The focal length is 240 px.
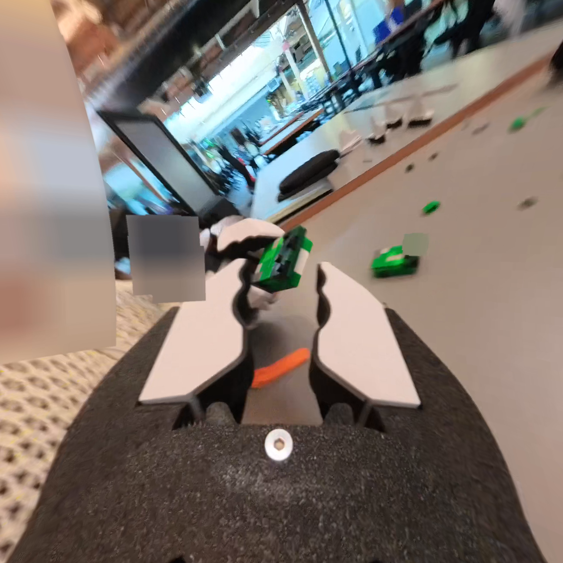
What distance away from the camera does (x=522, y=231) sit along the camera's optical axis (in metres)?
0.218

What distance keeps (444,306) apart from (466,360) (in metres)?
0.052

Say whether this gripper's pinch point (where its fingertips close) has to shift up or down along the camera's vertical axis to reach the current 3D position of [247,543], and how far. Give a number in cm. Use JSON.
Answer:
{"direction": "down", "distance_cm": 5.1}

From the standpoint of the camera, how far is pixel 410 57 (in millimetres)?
3092

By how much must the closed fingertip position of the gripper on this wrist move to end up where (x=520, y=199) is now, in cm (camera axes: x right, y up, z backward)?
(24.7, 7.5, -10.1)

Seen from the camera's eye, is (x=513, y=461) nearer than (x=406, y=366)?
No

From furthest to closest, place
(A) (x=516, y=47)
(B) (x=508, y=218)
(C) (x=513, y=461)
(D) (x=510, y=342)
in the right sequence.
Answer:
(A) (x=516, y=47) → (B) (x=508, y=218) → (D) (x=510, y=342) → (C) (x=513, y=461)

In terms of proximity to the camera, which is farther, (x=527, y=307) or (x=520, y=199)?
(x=520, y=199)

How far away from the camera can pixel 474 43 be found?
7.658 feet

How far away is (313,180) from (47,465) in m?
0.654

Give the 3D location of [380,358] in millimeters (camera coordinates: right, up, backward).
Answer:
(30, -24, -73)

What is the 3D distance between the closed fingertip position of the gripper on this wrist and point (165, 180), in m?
0.589

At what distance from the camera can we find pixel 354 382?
2.61 inches

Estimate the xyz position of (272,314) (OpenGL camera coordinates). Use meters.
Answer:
(-0.013, -0.048, -0.344)

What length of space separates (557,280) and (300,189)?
0.524 meters

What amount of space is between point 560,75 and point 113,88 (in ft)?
17.450

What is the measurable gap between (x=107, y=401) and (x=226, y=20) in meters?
5.697

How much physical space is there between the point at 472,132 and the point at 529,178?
0.202m

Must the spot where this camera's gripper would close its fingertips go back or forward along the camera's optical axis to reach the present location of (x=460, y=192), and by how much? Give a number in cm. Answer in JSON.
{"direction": "forward", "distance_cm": 16.1}

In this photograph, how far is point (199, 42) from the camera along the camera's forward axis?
388.4 cm

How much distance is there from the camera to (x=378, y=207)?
39.5cm

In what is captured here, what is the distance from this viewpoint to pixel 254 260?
8.71 inches

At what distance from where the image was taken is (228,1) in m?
3.597

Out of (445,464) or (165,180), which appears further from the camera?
(165,180)

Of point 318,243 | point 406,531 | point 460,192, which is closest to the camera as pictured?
point 406,531

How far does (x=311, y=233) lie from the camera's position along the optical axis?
0.470 meters

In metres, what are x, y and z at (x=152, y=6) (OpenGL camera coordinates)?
(-1.797, 3.834, -3.294)
